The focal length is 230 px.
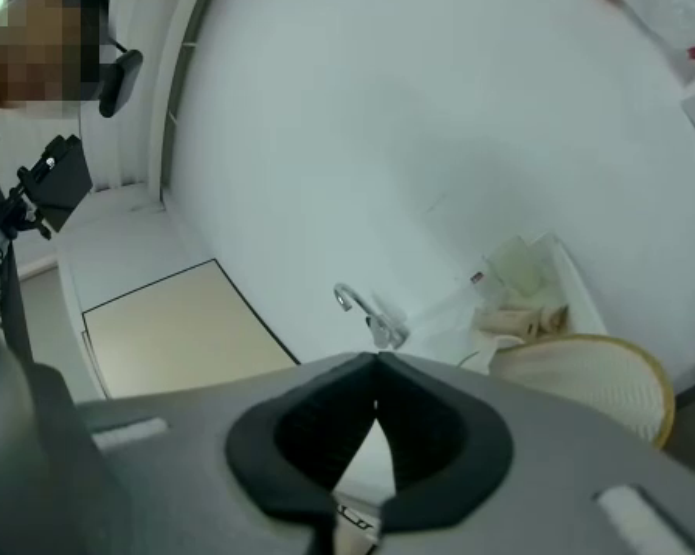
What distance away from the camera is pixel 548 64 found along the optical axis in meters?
0.228

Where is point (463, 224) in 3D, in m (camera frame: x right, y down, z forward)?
(0.264, -0.118, 0.487)

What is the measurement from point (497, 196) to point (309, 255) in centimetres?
64.6

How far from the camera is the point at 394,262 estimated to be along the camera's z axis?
65.1 cm

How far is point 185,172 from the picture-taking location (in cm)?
135.5

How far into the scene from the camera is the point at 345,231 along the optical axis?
712 millimetres

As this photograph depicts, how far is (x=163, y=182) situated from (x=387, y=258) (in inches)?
82.71

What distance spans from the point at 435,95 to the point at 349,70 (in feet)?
0.839

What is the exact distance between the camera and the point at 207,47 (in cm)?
79.1

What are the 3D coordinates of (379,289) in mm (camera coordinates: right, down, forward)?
(98, 37, 727)

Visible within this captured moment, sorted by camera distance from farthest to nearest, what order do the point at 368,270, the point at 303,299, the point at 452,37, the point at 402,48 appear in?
the point at 303,299, the point at 368,270, the point at 402,48, the point at 452,37

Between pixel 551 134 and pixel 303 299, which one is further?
pixel 303 299

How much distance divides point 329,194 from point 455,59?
49.4 centimetres

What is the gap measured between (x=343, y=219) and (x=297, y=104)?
404 millimetres

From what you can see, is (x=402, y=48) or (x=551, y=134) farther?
(x=402, y=48)

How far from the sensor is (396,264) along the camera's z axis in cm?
64.8

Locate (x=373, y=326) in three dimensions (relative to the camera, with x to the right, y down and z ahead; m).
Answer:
(0.068, 0.134, 0.641)

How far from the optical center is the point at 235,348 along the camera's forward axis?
127.9 centimetres

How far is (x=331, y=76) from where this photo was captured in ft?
1.677

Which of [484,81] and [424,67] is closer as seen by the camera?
[484,81]

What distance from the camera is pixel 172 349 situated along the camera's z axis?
113.2 cm

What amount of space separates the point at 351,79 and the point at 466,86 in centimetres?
30.6

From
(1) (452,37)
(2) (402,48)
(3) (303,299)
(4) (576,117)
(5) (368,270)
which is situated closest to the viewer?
(4) (576,117)
